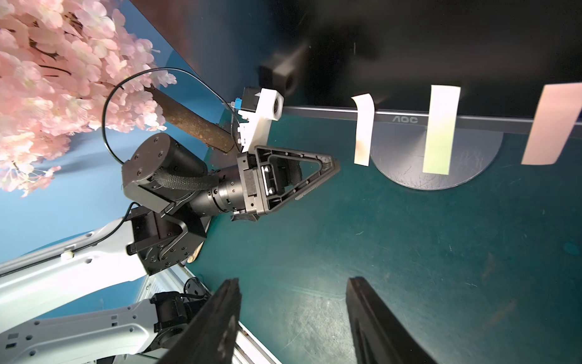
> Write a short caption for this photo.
A black robot gripper reaches over a dark green surface near a monitor with paper strips stuck along its lower edge.
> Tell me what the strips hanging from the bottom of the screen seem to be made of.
They seem to be made of paper.
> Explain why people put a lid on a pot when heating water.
A lid traps heat and steam, so the water boils sooner and uses less energy.
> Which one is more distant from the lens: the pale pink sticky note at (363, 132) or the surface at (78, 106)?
the surface at (78, 106)
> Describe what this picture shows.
A robotic arm with a black gripper hovers over a dark green surface, with pink blossoms on the left, a dark AOC monitor with pale paper strips along its bottom edge at the top, and two blurry dark gripper fingers at the bottom.
